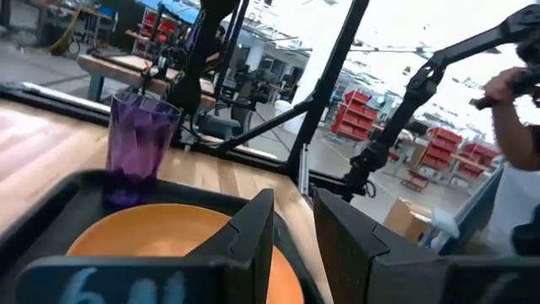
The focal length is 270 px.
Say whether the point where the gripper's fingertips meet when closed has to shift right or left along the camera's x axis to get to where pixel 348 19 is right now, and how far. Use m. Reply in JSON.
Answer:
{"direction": "right", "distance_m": 0.191}

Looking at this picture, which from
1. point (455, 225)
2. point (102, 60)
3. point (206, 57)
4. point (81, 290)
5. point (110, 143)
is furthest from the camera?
point (102, 60)

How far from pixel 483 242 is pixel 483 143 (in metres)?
5.144

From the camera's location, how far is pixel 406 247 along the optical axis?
6.3 centimetres

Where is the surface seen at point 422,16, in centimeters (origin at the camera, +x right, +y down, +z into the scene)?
(261.6, -239.2, 469.8)

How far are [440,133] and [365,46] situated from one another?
2.174 m

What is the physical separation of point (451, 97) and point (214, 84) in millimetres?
4801

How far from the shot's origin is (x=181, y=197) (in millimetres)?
486

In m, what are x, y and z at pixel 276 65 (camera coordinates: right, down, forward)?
(0.091, -1.752, 5.393)

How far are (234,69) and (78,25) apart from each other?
4.392m

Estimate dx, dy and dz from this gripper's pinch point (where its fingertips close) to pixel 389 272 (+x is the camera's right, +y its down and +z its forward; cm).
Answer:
(1.3, 0.4, -5.7)

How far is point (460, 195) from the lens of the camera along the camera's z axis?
17.360 feet

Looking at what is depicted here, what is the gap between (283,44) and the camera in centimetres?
536.5

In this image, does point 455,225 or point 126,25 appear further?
point 126,25

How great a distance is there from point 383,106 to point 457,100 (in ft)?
4.246

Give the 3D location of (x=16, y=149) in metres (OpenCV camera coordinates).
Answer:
(-0.423, -0.009, 0.448)

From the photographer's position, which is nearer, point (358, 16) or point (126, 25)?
point (358, 16)

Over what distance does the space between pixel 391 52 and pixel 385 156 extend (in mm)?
5044

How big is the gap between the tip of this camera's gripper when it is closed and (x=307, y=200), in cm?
60.1

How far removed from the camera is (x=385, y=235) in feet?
0.225

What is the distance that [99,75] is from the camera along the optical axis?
1561mm

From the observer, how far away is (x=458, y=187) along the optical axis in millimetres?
5339

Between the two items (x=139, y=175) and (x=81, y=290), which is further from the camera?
(x=139, y=175)

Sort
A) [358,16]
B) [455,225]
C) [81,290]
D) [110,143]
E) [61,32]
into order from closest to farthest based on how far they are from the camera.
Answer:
[81,290] < [110,143] < [358,16] < [455,225] < [61,32]

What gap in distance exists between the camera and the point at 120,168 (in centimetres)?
37.6

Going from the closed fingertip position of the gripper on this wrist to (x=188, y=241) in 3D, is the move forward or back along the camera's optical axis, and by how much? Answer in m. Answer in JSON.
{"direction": "forward", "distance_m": 0.268}

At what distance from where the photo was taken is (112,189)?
1.279ft
